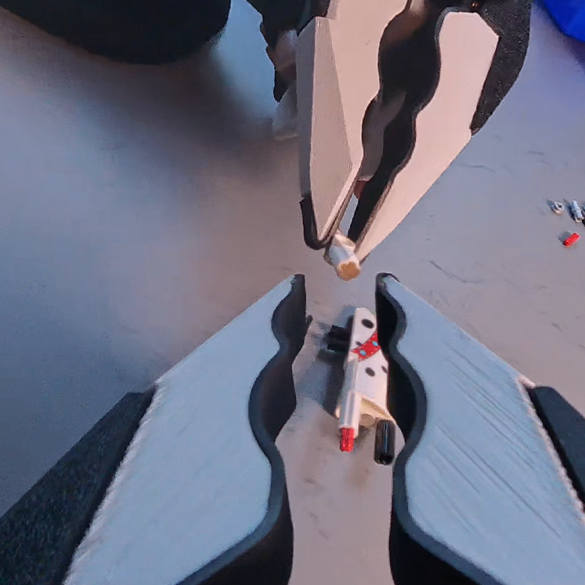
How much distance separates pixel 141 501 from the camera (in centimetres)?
7.5

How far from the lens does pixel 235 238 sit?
240 millimetres

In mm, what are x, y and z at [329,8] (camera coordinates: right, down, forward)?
(12, -81, 165)

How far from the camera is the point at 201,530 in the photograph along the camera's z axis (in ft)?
0.230

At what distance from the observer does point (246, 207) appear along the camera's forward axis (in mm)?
253

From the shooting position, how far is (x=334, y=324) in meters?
0.229

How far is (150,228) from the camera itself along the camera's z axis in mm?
228

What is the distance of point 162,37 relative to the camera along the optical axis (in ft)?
0.957

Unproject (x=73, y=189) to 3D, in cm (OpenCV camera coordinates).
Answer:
(-8.4, -3.9, 22.7)

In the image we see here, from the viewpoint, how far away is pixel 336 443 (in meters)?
0.195

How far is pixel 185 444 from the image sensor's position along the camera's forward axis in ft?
0.276
